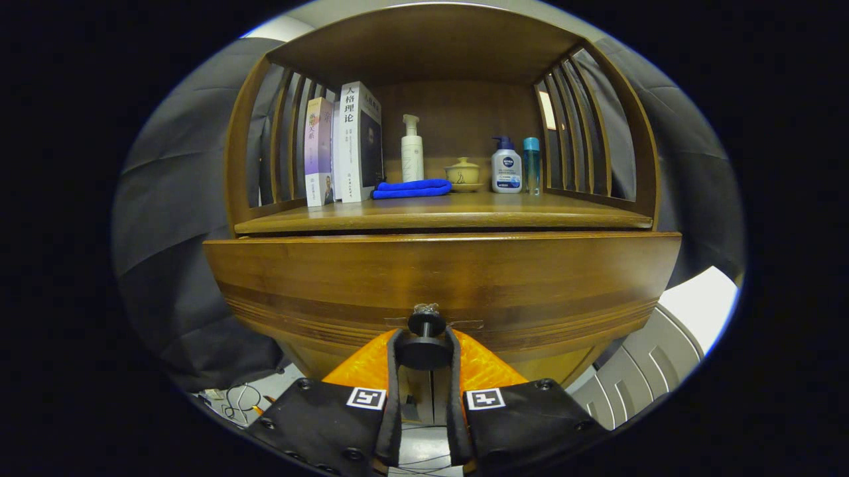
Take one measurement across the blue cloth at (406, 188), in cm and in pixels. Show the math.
True size ≈ 13.4 cm
Edge pixels: (373, 191), (451, 186)
Apparent size = √((451 - 373)² + (191 - 186)²) = 78 px
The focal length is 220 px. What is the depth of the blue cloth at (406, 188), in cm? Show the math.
Distance = focal length × true size / apparent size = 220 × 13.4 / 78 = 37.8 cm
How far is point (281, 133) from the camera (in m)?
0.269
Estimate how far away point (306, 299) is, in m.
0.162
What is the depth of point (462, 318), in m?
0.151
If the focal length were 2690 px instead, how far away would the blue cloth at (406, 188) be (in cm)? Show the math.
Distance = focal length × true size / apparent size = 2690 × 13.4 / 78 = 462.1 cm
